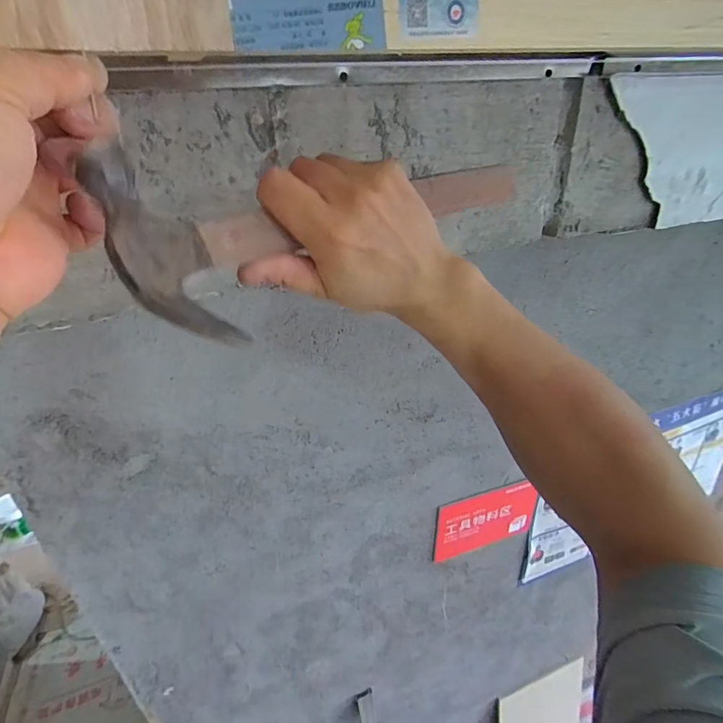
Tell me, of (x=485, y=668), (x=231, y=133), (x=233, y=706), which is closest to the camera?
(x=231, y=133)

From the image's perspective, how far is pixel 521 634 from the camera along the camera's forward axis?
152.3 centimetres

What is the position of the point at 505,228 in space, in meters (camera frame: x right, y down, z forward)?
(0.199, -0.184, 0.605)

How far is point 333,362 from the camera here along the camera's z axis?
756 mm

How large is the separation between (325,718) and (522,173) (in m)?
1.479

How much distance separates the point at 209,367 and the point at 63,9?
533 millimetres

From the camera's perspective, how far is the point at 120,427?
0.673 meters

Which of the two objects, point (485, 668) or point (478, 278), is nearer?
point (478, 278)

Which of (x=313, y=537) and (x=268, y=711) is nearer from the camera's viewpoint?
(x=313, y=537)

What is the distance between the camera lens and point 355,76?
45.6cm

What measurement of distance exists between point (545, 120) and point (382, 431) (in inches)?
22.66

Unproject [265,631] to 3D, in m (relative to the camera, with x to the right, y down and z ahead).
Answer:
(-0.220, 0.615, 0.999)

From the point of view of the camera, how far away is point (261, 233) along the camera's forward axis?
0.235 m

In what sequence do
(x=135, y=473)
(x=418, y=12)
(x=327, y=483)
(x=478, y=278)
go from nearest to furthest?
(x=418, y=12)
(x=478, y=278)
(x=135, y=473)
(x=327, y=483)

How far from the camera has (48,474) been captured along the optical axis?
0.657m

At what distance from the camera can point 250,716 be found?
44.15 inches

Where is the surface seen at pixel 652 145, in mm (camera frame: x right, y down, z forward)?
(408, -303, 614)

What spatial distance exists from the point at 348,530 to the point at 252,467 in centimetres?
28.7

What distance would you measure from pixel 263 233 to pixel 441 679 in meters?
1.685

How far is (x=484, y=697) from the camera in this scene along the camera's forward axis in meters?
1.603

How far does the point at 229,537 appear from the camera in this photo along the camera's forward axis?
839 mm

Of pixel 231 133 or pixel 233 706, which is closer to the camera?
pixel 231 133

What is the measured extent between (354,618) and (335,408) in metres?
0.648
